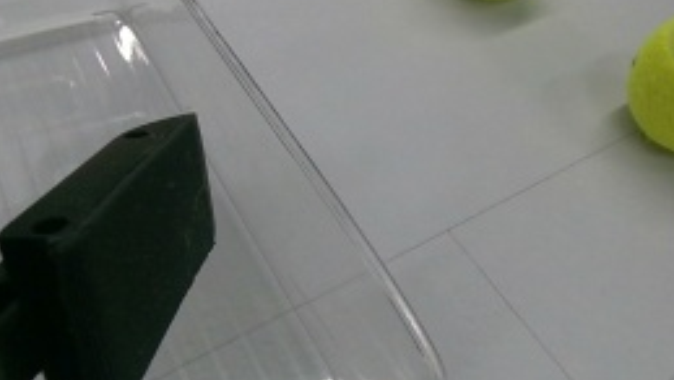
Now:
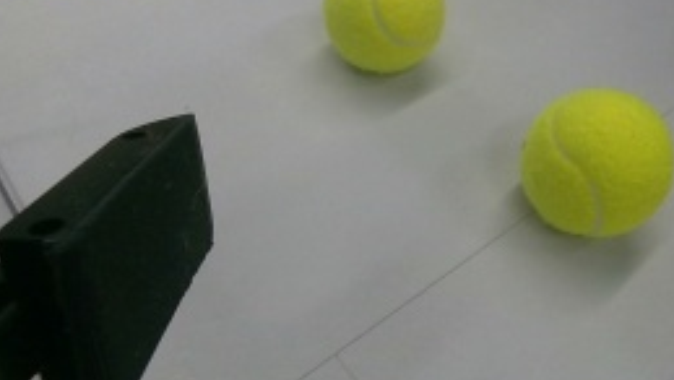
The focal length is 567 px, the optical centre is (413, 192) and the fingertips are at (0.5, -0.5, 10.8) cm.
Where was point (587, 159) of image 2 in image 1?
out of view
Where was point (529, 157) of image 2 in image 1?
[641, 70]
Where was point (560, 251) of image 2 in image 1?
[662, 169]
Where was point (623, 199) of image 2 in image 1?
out of view
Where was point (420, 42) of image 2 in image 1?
out of view
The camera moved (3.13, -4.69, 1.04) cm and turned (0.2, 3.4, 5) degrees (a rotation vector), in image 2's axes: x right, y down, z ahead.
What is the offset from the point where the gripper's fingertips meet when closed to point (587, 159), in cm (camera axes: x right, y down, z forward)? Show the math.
Same point in image 1: out of view, so can't triangulate
Estimated depth ≈ 22.6 cm
Right of the camera = (x - centre x) * depth / focal length = (587 - 413) * 22.6 / 567 = 6.9 cm
Down from the camera = (y - centre y) * depth / focal length = (159 - 192) * 22.6 / 567 = -1.3 cm
From the fingertips = (right, down, depth) - fingertips = (6.9, -1.3, 22.6) - (0.5, -0.5, 10.8) = (6.4, -0.8, 11.8) cm
Is that point where the fingertips would close? no
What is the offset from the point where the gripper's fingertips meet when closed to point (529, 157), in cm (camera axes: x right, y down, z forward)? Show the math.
Same point in image 1: (641, 70)
Lens distortion: small
Without the rotation = (641, 70) rotated by (-0.2, -3.4, -5) degrees = (592, 57)
Disparity in y = 57 - 157 = -100 px
Pixels from centre = 57 - 192 = -135 px
Depth = (focal length * move down - pixels from centre * move ahead) / disparity = (567 * (-4.69) - (-135) * 1.04) / (-100) = (-2659.23 - (-140.4)) / (-100) = -2518.83 / (-100) = 25.2 cm
Right of the camera = (x - centre x) * depth / focal length = (529 - 413) * 25.2 / 567 = 5.2 cm
Down from the camera = (y - centre y) * depth / focal length = (157 - 192) * 25.2 / 567 = -1.6 cm
From the fingertips = (right, down, depth) - fingertips = (5.2, -1.6, 25.2) - (0.5, -0.5, 10.8) = (4.7, -1.1, 14.4) cm
Is that point where the fingertips would close? no
